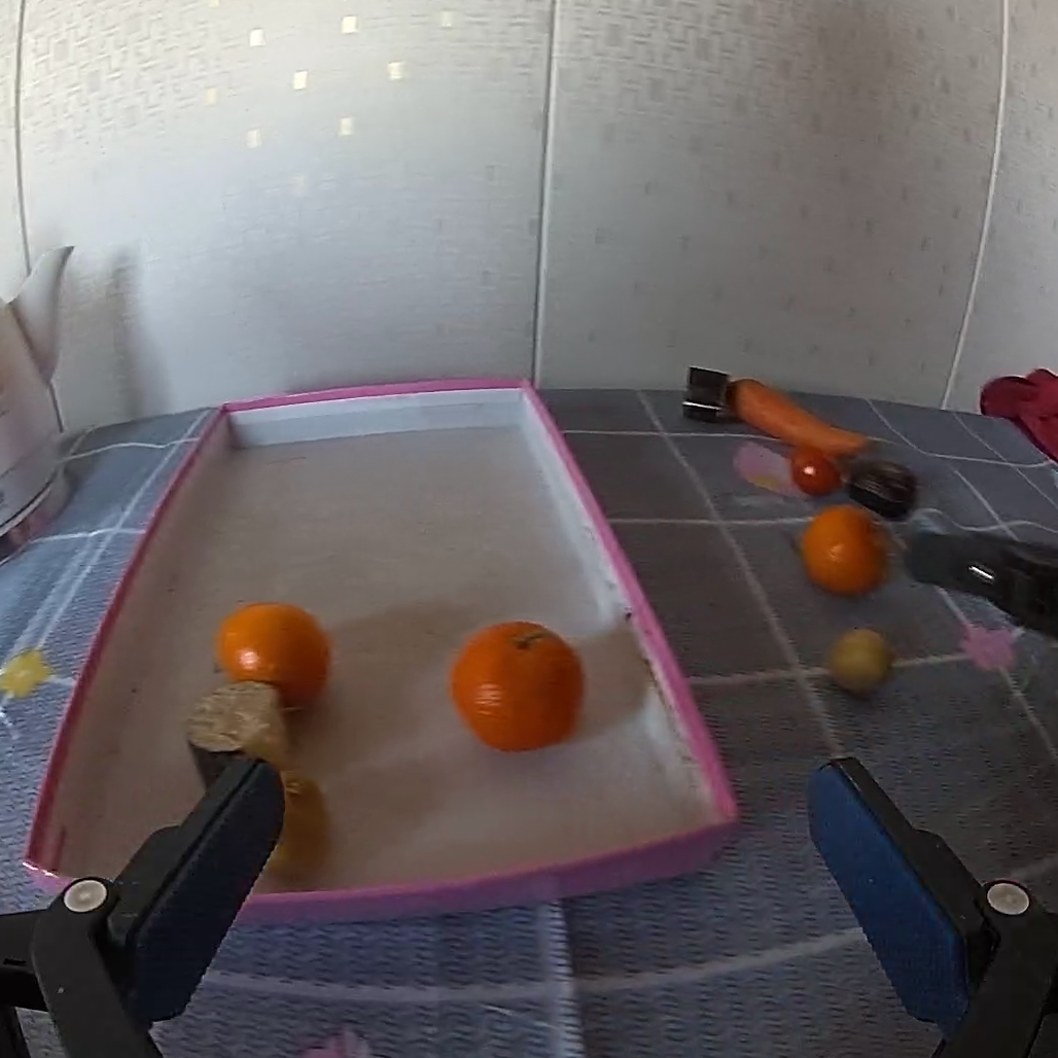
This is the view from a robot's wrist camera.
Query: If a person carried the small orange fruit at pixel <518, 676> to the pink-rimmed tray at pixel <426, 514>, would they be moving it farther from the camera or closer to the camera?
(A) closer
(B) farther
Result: (B)
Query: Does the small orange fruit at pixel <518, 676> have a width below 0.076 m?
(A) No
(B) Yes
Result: (B)
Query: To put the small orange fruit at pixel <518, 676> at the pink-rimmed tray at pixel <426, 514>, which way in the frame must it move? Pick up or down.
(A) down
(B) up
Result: (B)
